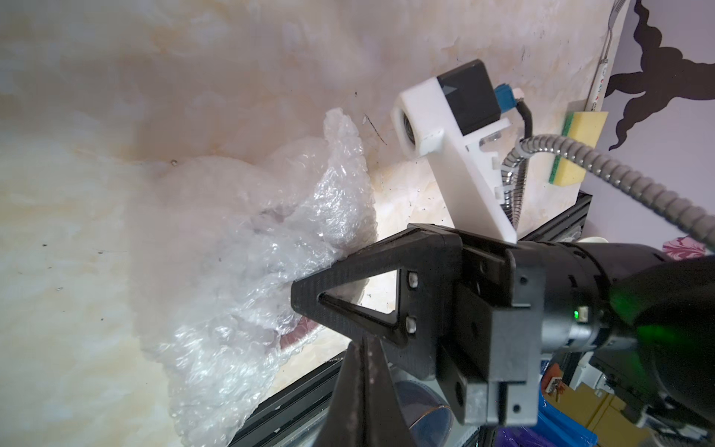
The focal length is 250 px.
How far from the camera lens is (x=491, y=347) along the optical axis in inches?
3.71

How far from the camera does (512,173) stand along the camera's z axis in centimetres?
13.7

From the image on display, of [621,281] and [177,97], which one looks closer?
[621,281]

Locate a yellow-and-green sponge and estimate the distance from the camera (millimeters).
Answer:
(588,130), 410 millimeters

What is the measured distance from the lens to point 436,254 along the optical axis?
117 millimetres

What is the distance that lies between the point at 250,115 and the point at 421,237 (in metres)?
0.136

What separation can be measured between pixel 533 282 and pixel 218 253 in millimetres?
125

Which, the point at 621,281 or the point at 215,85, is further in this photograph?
the point at 215,85

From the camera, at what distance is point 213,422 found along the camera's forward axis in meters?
0.121

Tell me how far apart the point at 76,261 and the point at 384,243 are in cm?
17.9

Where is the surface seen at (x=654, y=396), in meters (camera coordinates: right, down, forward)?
(0.160, 0.092, 0.135)

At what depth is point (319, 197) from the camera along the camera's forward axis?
116mm

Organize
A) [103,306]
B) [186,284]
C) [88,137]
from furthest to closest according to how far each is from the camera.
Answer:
[103,306] > [88,137] > [186,284]

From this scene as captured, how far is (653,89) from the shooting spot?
46.1 centimetres

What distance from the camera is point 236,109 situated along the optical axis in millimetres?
163

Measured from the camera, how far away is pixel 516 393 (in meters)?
0.094

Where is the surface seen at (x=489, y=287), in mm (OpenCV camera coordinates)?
(55, 29, 107)

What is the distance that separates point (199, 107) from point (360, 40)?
0.410ft
